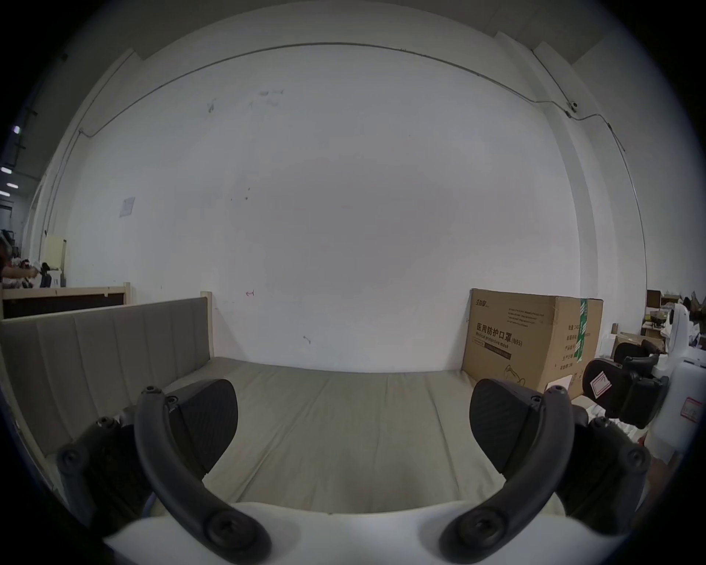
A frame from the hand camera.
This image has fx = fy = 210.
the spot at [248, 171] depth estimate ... 104.1 cm
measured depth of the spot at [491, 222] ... 111.8 cm
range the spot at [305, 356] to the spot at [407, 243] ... 82.6 cm
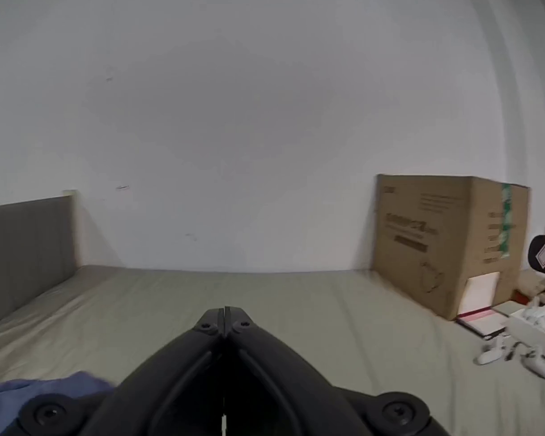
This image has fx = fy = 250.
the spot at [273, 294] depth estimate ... 95.6 cm
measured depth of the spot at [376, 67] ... 118.7 cm
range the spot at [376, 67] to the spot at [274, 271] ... 122.0 cm
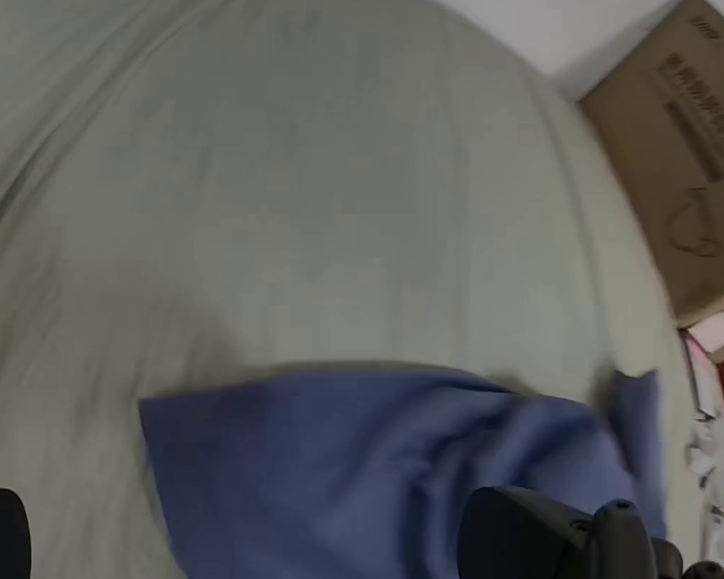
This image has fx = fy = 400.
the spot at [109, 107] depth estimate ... 19.6 cm
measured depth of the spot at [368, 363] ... 21.2 cm
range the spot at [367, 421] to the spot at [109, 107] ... 23.4 cm
